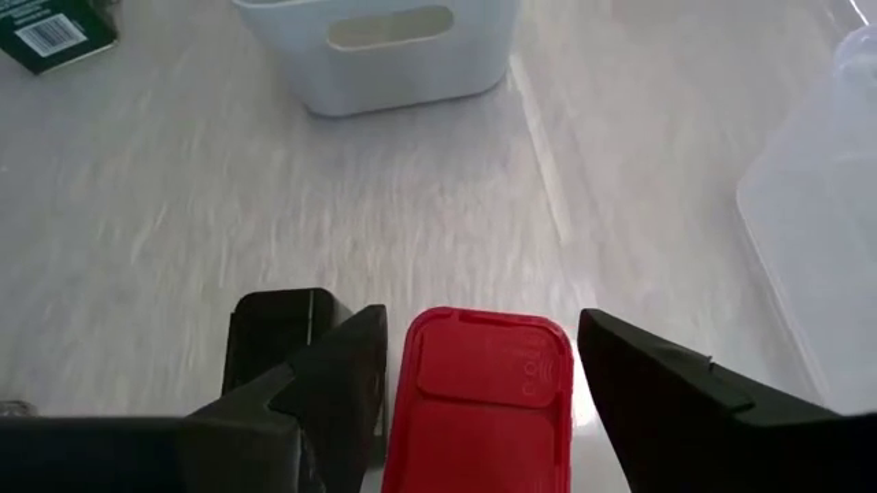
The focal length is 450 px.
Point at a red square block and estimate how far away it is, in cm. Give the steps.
Pixel: (480, 399)
Endpoints: (395, 399), (571, 403)
Size in the image = √((571 - 395)² + (403 - 399)²) = 176 px
Actual size ≈ 4.6 cm
Distance = focal length · actual size / size in the image = 450 · 4.6 / 176 = 11.8 cm
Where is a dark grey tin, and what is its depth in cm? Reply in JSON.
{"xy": [277, 329], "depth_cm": 13.0}
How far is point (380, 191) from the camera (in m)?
0.24
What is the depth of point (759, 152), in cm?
23.5
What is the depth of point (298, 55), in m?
0.21
